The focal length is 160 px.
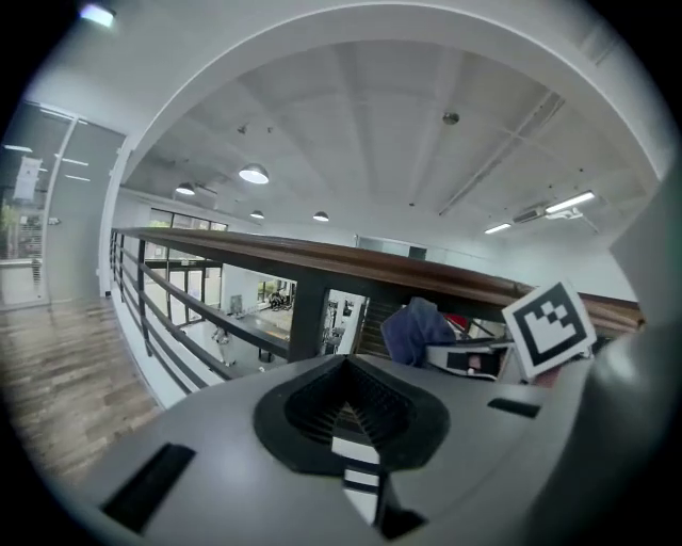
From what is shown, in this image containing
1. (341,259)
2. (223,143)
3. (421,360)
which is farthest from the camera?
(223,143)

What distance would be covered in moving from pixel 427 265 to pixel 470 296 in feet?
0.290

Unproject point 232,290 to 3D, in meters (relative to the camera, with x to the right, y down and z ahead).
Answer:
(-5.574, 0.823, 7.137)

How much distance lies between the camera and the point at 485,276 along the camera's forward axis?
212 millimetres

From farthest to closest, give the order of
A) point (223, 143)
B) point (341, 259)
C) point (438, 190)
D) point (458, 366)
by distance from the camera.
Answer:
point (438, 190), point (223, 143), point (341, 259), point (458, 366)

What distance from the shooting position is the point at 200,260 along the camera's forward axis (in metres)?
5.523

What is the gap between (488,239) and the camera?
493.2 cm

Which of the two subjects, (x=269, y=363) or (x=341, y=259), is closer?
(x=341, y=259)

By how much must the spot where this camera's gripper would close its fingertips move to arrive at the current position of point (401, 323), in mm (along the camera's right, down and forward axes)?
(78, 21, 119)

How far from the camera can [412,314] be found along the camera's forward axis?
0.220 meters

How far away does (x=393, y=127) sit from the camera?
2.348 metres

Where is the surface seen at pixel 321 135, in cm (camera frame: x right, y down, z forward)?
(-49.4, -304.2, 287.5)

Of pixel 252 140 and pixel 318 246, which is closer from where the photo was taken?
pixel 318 246

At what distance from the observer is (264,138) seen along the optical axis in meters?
2.790

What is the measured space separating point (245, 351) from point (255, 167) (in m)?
5.611

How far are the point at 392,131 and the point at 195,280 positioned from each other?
8382mm

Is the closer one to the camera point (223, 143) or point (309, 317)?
point (309, 317)

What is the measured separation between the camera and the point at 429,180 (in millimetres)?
3798

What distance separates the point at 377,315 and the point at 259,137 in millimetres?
6050

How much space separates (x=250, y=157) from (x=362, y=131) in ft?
9.913

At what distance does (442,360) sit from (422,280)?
118 millimetres

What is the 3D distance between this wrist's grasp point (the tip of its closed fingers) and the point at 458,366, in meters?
0.141

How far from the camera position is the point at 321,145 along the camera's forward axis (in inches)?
126.31

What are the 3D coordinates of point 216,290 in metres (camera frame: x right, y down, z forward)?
(-6.072, 0.784, 6.518)

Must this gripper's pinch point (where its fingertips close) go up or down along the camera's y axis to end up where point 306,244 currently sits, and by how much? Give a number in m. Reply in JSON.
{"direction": "up", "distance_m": 0.106}

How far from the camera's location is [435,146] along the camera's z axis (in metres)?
2.508

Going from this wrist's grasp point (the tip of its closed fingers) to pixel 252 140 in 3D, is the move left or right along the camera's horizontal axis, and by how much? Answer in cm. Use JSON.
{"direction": "left", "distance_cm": 215.0}
